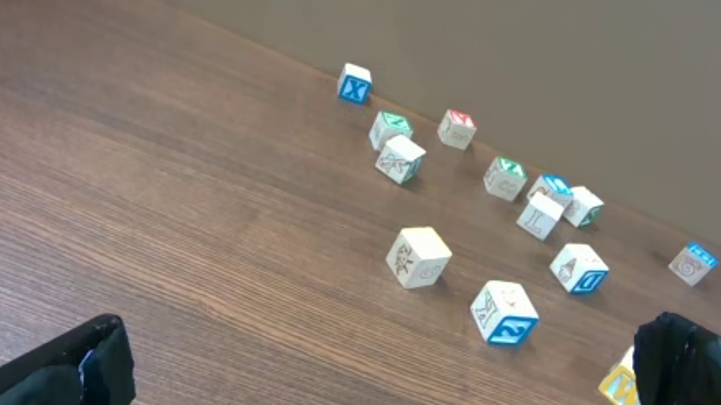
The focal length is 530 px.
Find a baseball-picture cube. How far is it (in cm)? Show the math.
Position in the image: (579, 268)
Edges: (560, 250), (597, 287)
Apparent size = √((597 - 560)² + (287 - 250)²) = 52 px
Actual size ≈ 4.3 cm
Distance = focal length · actual size / apparent size = 530 · 4.3 / 52 = 43.8 cm
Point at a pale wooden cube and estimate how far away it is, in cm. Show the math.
Position in the image: (418, 256)
Edges: (399, 233), (434, 279)
Apparent size = √((434 - 399)² + (279 - 233)²) = 58 px
Actual size ≈ 4.1 cm
Distance = focal length · actual size / apparent size = 530 · 4.1 / 58 = 37.5 cm
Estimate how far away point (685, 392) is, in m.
0.084
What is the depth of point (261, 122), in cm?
47.3
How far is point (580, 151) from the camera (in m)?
0.633
